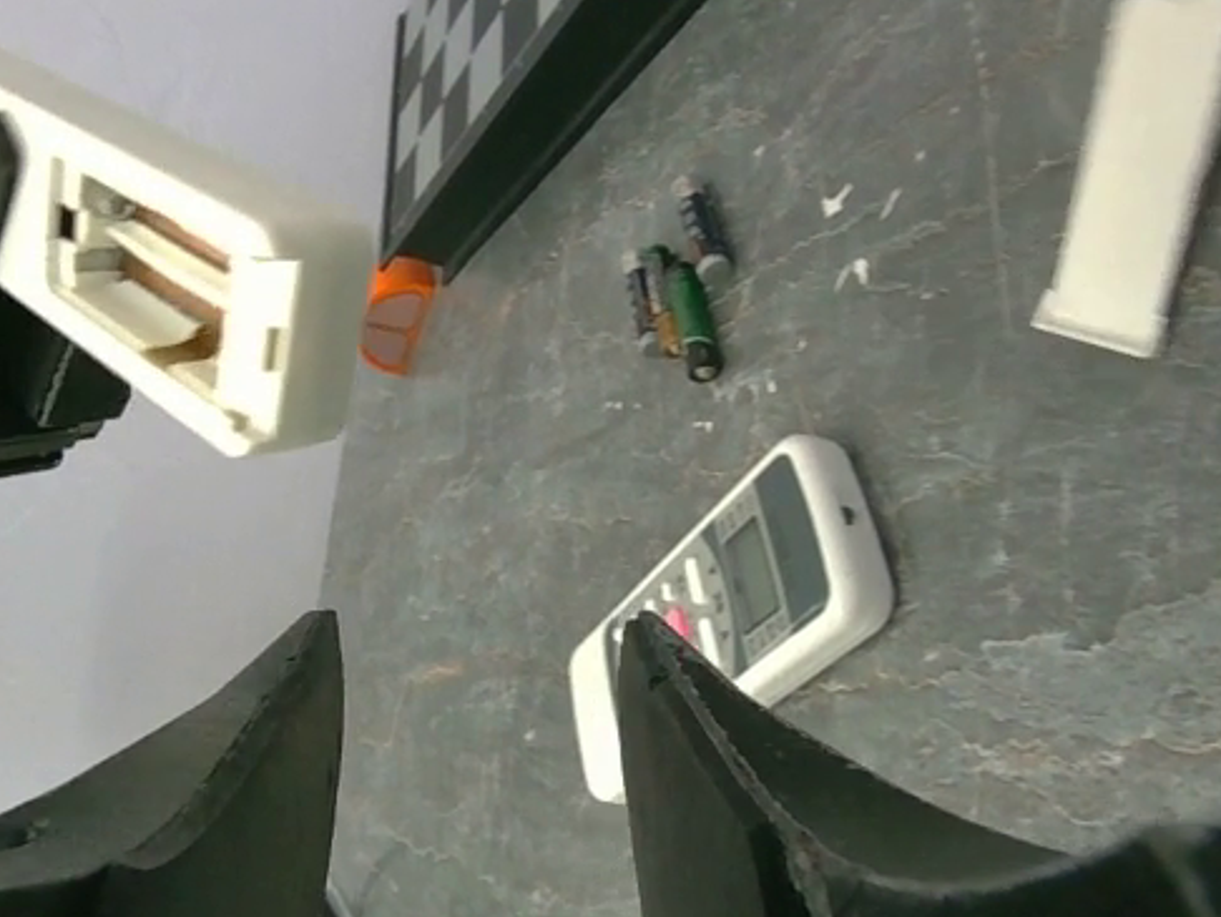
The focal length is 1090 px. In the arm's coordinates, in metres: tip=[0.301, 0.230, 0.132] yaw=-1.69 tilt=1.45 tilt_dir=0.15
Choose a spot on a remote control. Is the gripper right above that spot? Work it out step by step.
Remote control: at (775, 591)
Going straight down, the gripper lands at: (1108, 707)
Error right in the image ≈ -0.070 m
Error up in the image ≈ 0.040 m
Image right, in the arm's axes = (cos(yaw), sin(yaw)) = (cos(-1.69), sin(-1.69)) = (-0.119, -0.993)
Image up, in the arm's axes = (-sin(yaw), cos(yaw)) = (0.993, -0.119)
Move = error right × image right + error up × image up = -0.070 × (-0.119, -0.993) + 0.040 × (0.993, -0.119) = (0.048, 0.065) m
New position = tip + move = (0.301, 0.230) + (0.048, 0.065) = (0.349, 0.295) m
Distance to move = √(0.048² + 0.065²) = 0.081 m
Lined up (within 0.02 m)? 0.081 ≥ 0.02, so no
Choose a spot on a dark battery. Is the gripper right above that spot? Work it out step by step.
Dark battery: at (687, 290)
Going straight down, the gripper lands at: (1108, 707)
Error right in the image ≈ -0.108 m
Error up in the image ≈ 0.151 m
Image right, in the arm's axes = (cos(yaw), sin(yaw)) = (cos(-1.69), sin(-1.69)) = (-0.119, -0.993)
Image up, in the arm's axes = (-sin(yaw), cos(yaw)) = (0.993, -0.119)
Move = error right × image right + error up × image up = -0.108 × (-0.119, -0.993) + 0.151 × (0.993, -0.119) = (0.163, 0.089) m
New position = tip + move = (0.301, 0.230) + (0.163, 0.089) = (0.464, 0.319) m
Distance to move = √(0.163² + 0.089²) = 0.186 m
Lined up (within 0.02 m)? 0.186 ≥ 0.02, so no
